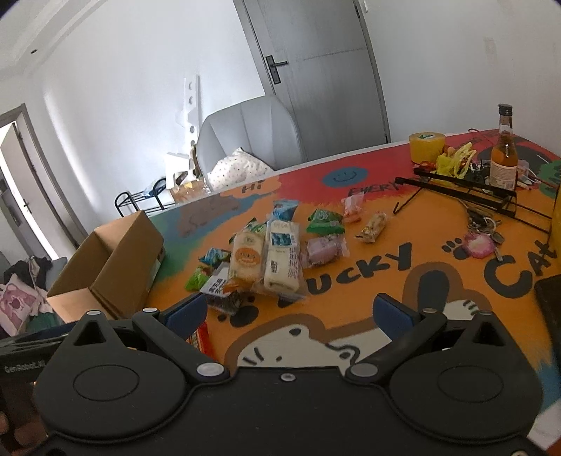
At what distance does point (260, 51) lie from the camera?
5.279 feet

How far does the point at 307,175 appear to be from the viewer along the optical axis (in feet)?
1.91

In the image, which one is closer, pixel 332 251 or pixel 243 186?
pixel 332 251

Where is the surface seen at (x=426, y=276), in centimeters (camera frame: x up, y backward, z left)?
(-5.1, -26.9, -15.9)

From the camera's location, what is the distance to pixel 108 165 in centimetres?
211.0

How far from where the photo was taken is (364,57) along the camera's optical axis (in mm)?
1608

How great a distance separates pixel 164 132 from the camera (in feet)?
6.42

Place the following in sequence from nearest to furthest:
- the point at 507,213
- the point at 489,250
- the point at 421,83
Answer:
the point at 489,250 → the point at 507,213 → the point at 421,83

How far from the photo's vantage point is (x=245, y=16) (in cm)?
143.7

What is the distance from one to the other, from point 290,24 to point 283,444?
84.04 inches

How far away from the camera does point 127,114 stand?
72.55 inches

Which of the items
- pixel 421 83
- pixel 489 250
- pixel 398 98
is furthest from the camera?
pixel 398 98

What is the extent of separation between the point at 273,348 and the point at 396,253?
0.19 m

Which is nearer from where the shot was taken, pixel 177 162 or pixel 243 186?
pixel 243 186

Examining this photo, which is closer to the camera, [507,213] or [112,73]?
[507,213]

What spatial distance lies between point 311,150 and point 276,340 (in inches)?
78.28

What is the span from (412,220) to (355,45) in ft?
6.12

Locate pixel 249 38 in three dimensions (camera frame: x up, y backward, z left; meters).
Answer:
(1.433, -1.543, 0.292)

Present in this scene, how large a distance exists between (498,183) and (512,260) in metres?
0.16

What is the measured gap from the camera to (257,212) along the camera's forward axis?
1.674ft

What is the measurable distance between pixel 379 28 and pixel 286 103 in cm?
92.0

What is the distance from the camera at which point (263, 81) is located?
1745 millimetres

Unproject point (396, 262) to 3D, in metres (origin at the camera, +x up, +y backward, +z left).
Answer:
(-0.038, -0.301, -0.133)
